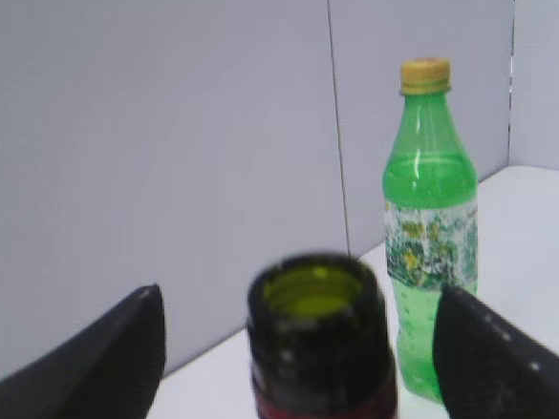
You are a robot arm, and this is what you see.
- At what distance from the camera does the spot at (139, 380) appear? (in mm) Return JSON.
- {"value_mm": 105}
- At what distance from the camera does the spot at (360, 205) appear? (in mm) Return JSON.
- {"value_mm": 562}
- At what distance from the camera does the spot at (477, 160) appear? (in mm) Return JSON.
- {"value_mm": 719}
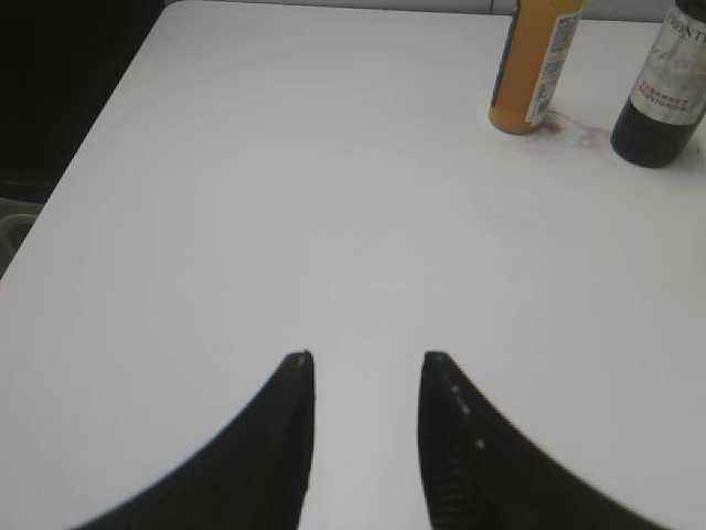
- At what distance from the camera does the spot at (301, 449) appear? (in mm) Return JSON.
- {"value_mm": 100}
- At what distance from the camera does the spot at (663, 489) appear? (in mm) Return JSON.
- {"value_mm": 315}
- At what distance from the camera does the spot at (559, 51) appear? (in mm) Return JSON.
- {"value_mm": 443}
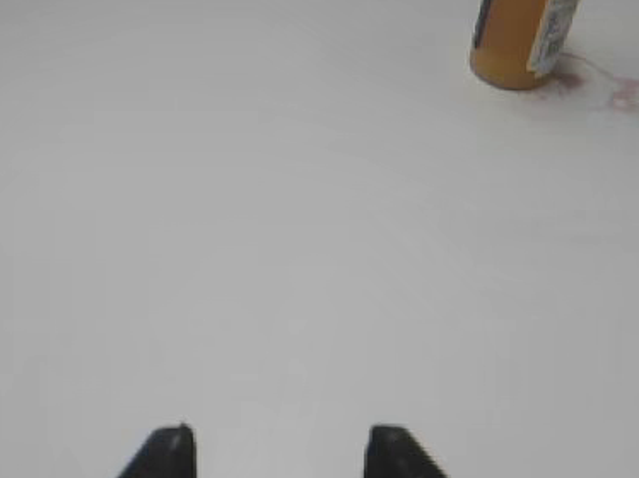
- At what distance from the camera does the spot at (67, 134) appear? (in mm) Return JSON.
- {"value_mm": 487}
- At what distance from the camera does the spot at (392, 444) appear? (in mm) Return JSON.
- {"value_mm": 111}
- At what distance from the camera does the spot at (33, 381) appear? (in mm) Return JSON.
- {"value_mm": 377}
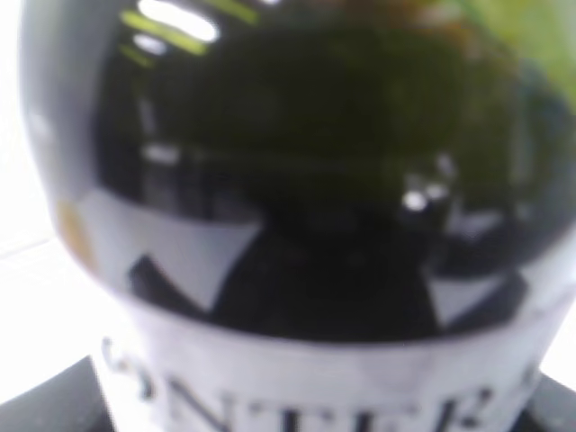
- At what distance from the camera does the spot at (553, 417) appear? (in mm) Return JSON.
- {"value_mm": 64}
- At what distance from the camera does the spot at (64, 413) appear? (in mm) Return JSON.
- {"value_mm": 64}
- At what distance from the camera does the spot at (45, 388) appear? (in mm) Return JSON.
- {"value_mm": 73}
